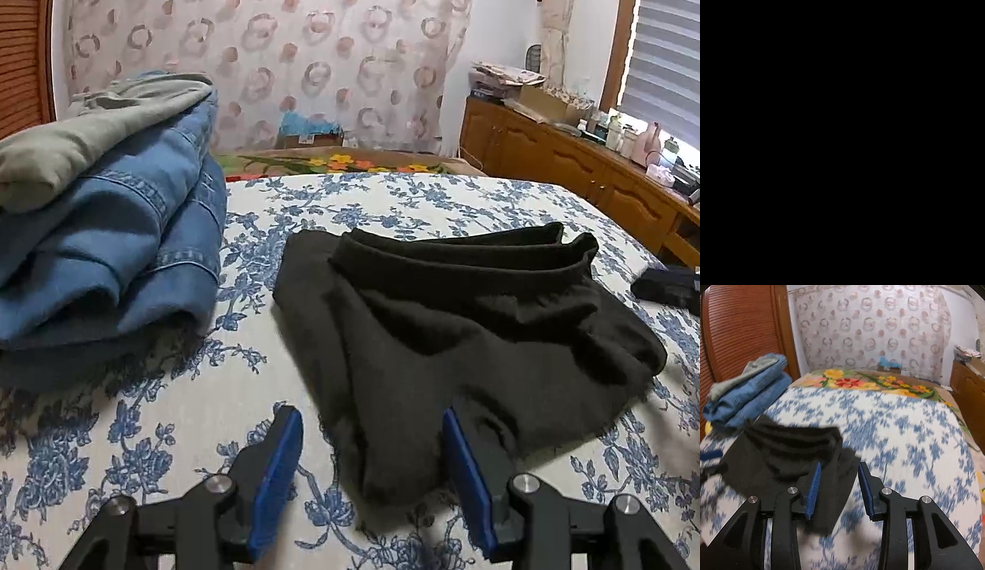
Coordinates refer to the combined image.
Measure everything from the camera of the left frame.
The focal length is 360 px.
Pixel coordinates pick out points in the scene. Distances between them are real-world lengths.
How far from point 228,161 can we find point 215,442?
1.293m

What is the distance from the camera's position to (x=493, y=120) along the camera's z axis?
1836mm

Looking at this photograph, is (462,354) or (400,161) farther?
(400,161)

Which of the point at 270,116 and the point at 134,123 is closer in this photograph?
the point at 134,123

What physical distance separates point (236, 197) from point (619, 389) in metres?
0.346

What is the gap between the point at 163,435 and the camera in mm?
135

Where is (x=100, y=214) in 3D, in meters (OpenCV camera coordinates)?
(-0.118, -0.036, 0.136)

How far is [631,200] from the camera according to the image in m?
1.057

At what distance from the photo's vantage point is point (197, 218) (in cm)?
21.2

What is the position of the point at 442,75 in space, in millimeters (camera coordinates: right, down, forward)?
(528, -1288, 1843)

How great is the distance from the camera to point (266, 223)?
28.8 cm

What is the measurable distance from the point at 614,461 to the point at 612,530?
12.0 cm

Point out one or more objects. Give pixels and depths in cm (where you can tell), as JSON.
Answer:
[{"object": "blue-flowered bedspread", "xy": [146, 461], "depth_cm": 12.3}, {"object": "grey garment", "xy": [71, 143]}, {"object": "black pants", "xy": [464, 321], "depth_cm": 16.3}]

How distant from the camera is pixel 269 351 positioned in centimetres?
18.0

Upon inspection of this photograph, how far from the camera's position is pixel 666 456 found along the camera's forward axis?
12.7 centimetres

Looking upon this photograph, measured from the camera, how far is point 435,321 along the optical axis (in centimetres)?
16.2

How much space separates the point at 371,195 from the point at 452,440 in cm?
28.4

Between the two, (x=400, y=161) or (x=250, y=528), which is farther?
(x=400, y=161)
